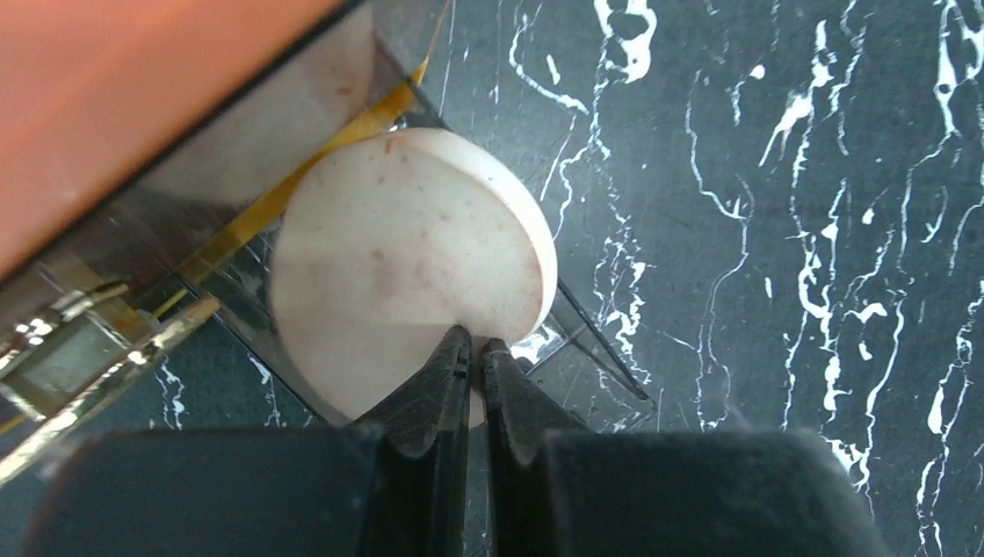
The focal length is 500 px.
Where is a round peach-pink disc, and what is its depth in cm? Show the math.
Position in the image: (406, 244)
Opposite edges: (274, 317), (532, 197)
Span in the image = sqrt((532 - 274)^2 + (317 - 197)^2) = 285 px
Actual span ≈ 8.4 cm
Depth = focal length * actual span / span in the image = 500 * 8.4 / 285 = 14.7 cm
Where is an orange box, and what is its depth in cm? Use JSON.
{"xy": [116, 93], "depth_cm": 4.5}
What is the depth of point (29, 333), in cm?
7.0
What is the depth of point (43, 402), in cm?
7.6
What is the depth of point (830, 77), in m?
0.218
